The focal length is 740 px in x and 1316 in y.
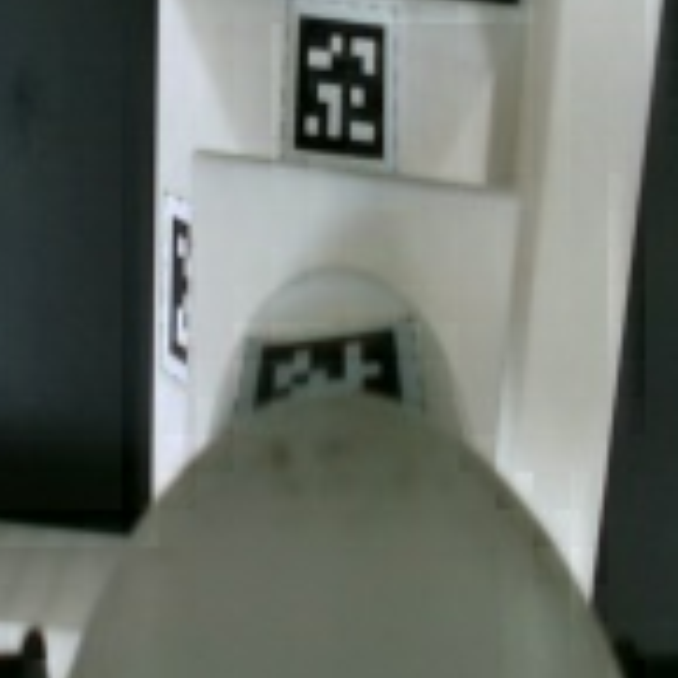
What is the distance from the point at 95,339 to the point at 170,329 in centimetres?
2.4

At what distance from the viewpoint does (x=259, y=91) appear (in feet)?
0.547

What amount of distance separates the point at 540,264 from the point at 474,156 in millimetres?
21

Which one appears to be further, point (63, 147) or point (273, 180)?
point (63, 147)

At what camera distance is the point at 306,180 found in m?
0.127

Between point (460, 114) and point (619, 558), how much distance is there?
0.294ft

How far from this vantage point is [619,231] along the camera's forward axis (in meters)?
0.164

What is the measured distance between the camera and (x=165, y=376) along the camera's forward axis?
0.184m

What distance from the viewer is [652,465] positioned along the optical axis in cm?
20.8

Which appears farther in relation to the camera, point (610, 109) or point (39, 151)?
point (39, 151)

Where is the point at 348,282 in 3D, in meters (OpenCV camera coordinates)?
(0.002, -0.006, 0.129)

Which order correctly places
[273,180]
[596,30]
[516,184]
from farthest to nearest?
[516,184], [596,30], [273,180]

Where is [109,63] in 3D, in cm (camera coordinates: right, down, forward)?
(-5.7, -3.9, 18.0)

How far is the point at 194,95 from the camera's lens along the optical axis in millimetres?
169

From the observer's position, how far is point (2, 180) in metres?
0.183

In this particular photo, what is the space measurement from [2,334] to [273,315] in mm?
99

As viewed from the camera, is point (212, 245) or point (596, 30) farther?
point (596, 30)

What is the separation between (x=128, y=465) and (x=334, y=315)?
0.302 feet

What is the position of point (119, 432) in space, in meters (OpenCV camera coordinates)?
(-0.059, 0.014, 0.196)

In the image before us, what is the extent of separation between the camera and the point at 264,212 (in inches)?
5.00

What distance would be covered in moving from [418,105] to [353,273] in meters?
0.049

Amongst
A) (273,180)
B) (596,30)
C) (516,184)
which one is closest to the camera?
(273,180)

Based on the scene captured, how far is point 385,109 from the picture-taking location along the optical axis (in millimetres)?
169
